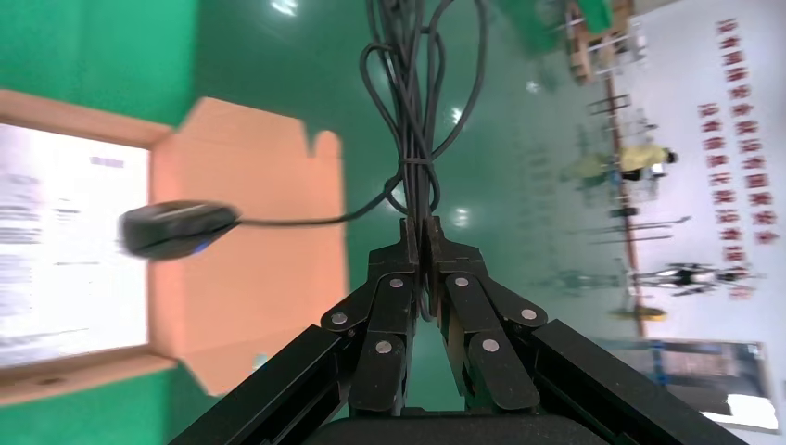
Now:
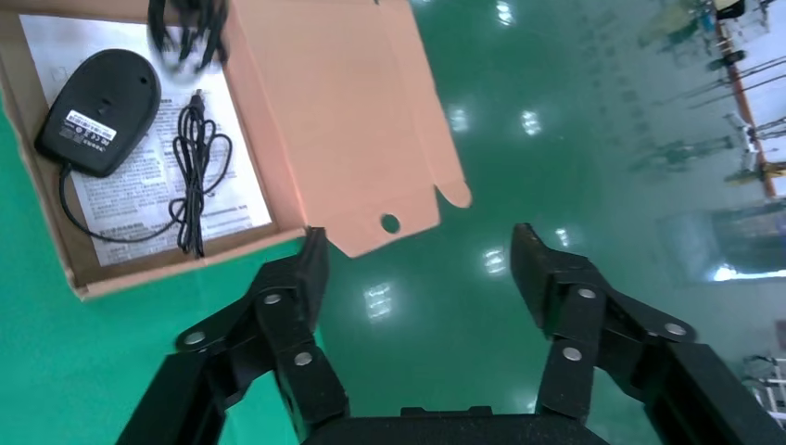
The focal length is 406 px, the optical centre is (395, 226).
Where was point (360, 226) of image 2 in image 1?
[234, 361]
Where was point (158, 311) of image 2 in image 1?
out of view
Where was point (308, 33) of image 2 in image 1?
[234, 175]
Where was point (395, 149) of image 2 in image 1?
[290, 288]
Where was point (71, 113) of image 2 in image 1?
out of view
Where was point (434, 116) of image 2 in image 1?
[336, 259]
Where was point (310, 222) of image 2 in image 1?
[183, 354]
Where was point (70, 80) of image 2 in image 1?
out of view
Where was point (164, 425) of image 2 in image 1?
on the gripper
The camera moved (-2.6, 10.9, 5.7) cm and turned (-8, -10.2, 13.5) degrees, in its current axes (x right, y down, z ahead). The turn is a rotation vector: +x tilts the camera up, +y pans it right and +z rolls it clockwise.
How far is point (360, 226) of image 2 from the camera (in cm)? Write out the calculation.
Match in image 1: (234, 361)
Lens distortion: small
Corrected for the turn = (234, 361) rotated by (8, 10.2, -13.5) degrees = (343, 319)
Parallax in y = 319 - 226 = 93 px
Pixels from centre = 319 - 226 = 93 px
Depth = (focal length · move down - pixels from centre · move ahead) / parallax = (406 · 10.9 - 93 · 5.7) / 93 = (4425.4 - 530.1) / 93 = 3895.3 / 93 = 41.9 cm
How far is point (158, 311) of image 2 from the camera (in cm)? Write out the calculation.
Match in image 1: out of view, so can't triangulate
Depth ≈ 33.3 cm
